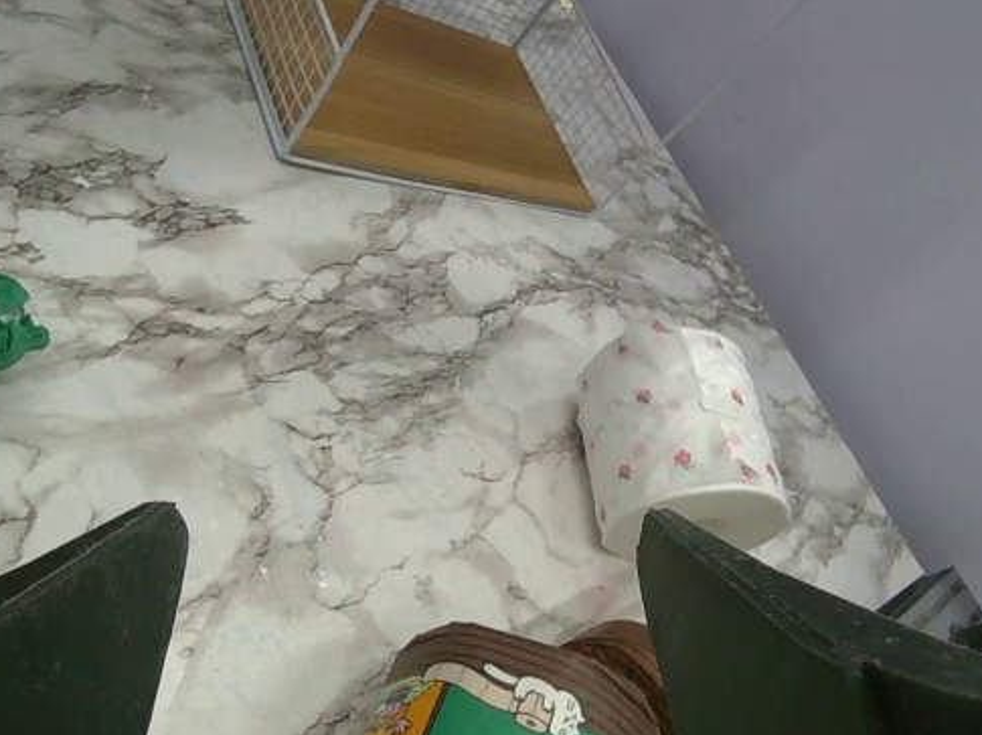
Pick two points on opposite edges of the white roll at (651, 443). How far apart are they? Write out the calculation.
Physical span ≈ 10.7 cm
Edges: (585, 455), (764, 423)
Span in the image = √((764 − 585)² + (455 − 423)²) = 182 px
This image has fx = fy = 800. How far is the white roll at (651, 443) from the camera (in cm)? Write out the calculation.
Depth = focal length × physical span ÷ span in the image = 800 × 10.7 ÷ 182 = 47.0 cm
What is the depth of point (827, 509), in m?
0.68
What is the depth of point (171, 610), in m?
0.14
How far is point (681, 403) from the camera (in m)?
0.46
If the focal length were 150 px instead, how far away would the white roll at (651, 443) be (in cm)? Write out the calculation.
Depth = focal length × physical span ÷ span in the image = 150 × 10.7 ÷ 182 = 8.8 cm
